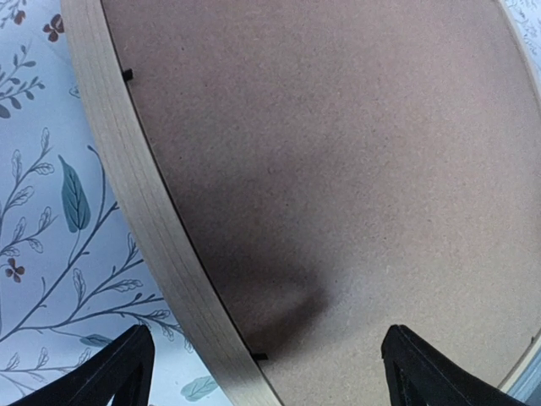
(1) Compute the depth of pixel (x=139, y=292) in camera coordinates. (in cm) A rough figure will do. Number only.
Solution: 12
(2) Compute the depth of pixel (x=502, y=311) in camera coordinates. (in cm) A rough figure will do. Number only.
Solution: 16
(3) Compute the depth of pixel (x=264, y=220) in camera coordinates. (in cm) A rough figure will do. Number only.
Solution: 11
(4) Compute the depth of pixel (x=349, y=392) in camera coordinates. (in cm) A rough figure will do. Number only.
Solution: 12
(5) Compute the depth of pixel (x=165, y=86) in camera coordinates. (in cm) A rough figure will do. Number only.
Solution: 10
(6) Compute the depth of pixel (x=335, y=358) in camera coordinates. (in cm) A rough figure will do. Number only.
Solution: 12
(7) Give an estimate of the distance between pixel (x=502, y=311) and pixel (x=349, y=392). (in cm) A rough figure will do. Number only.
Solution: 14
